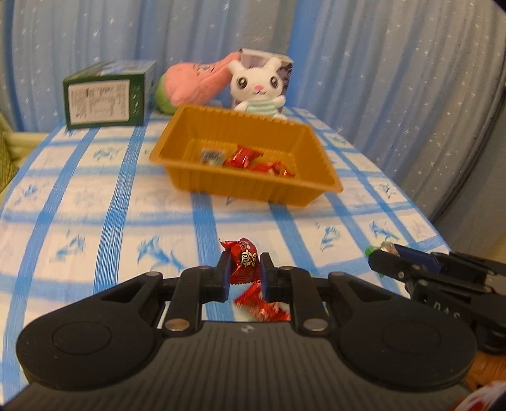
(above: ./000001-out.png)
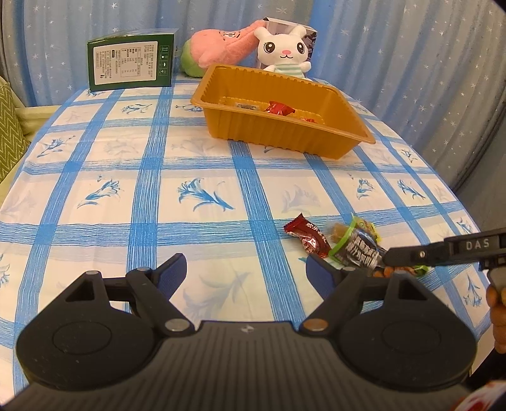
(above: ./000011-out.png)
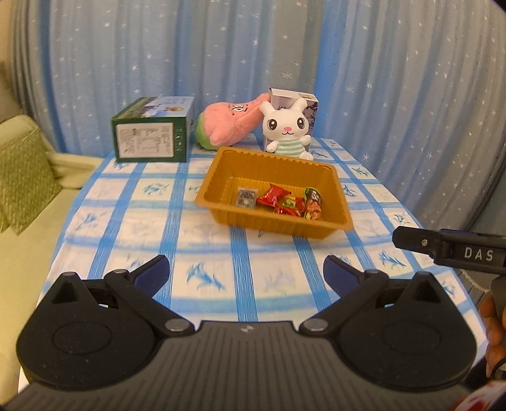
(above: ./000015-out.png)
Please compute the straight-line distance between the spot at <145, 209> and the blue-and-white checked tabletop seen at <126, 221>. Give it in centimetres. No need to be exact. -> roughly 5 centimeters
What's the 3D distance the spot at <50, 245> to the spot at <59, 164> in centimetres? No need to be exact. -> Estimated: 47 centimeters.
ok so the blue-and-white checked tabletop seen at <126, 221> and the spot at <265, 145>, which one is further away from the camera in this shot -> The spot at <265, 145> lies farther out.
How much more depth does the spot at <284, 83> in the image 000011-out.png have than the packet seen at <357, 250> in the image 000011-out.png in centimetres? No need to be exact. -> Approximately 23 centimeters.
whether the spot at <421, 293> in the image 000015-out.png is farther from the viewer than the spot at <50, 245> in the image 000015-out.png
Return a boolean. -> False
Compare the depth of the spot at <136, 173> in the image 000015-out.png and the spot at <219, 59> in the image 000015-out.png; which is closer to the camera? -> The closer one is the spot at <136, 173> in the image 000015-out.png.
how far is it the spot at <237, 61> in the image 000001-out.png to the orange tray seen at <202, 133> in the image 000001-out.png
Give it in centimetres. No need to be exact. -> roughly 23 centimeters
